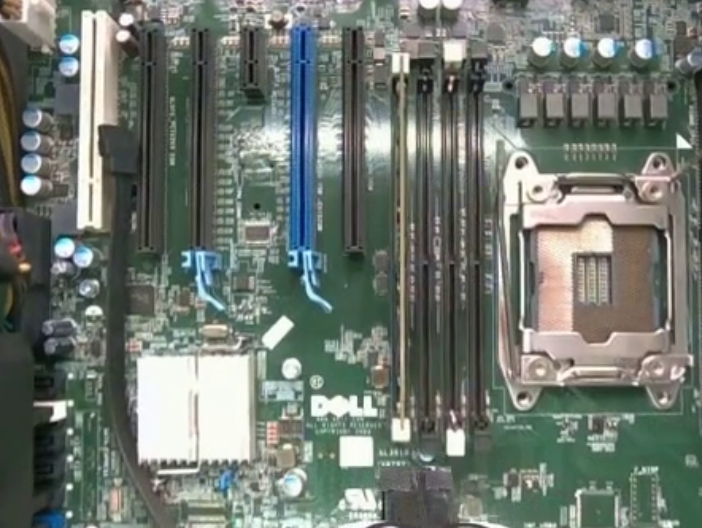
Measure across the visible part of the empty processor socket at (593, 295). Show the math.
Real size ~ 8.4 cm
Endpoints: (592, 174), (595, 386)
Size in pixels = sqrt((595 - 592)**2 + (386 - 174)**2) = 212 px
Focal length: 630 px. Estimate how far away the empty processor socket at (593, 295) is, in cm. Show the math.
Distance = focal length * real size / size in pixels = 630 * 8.4 / 212 = 25.0 cm
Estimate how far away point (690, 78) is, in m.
0.255
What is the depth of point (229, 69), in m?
0.256
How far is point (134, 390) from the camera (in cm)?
25.2
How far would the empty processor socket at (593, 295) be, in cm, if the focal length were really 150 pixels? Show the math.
Distance = focal length * real size / size in pixels = 150 * 8.4 / 212 = 5.9 cm
